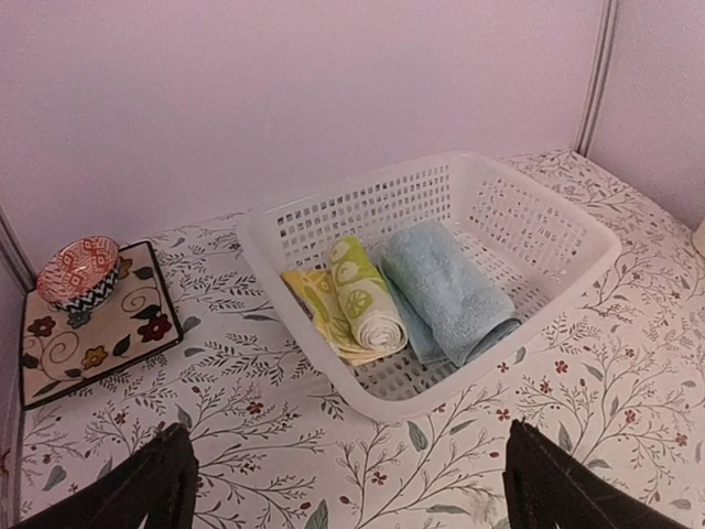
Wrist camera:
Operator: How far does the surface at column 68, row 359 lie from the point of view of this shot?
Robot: 33.0 cm
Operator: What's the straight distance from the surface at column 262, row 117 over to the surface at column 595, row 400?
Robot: 53.9 cm
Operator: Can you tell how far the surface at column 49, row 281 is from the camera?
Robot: 36.5 cm
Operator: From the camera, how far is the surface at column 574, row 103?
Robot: 71.8 cm
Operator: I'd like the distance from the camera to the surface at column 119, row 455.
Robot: 26.7 cm
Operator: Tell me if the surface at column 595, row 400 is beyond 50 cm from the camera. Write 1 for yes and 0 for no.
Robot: 0
